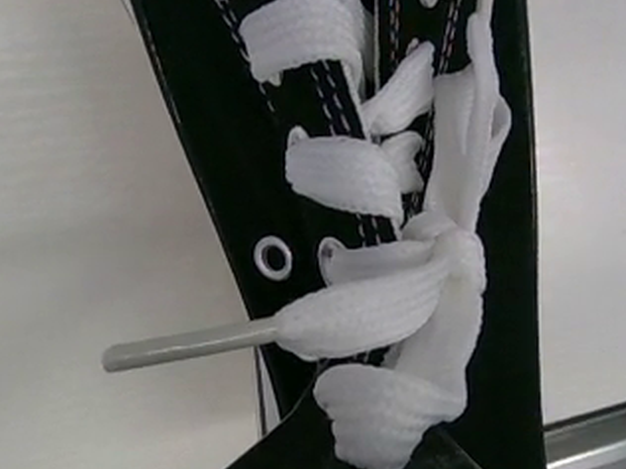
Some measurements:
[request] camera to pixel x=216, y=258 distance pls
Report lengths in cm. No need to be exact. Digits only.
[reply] 24
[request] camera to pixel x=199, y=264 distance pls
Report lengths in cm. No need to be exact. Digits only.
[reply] 24
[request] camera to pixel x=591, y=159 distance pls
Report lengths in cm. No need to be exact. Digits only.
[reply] 26
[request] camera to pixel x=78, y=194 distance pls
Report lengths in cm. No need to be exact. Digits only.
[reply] 23
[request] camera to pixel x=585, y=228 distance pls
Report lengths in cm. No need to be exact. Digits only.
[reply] 27
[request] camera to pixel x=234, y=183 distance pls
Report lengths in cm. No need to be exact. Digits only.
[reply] 13
